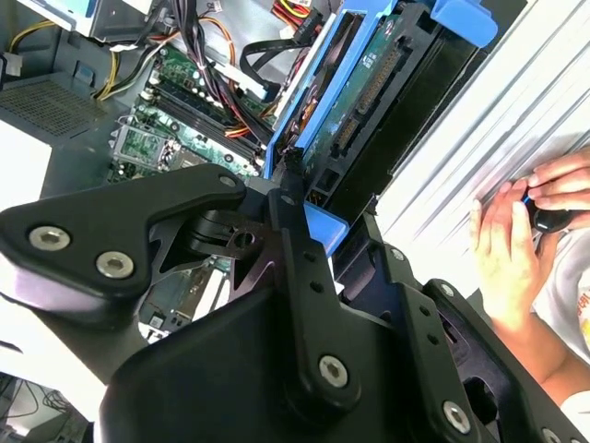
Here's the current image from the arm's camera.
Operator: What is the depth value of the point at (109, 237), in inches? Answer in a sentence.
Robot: From the lens, the point at (109, 237) is about 3 inches away.
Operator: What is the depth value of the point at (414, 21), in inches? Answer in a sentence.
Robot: From the lens, the point at (414, 21) is about 4 inches away.
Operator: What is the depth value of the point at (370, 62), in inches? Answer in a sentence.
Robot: From the lens, the point at (370, 62) is about 5 inches away.
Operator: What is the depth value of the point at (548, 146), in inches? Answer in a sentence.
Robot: From the lens, the point at (548, 146) is about 17 inches away.
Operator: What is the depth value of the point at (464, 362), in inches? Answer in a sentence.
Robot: From the lens, the point at (464, 362) is about 4 inches away.
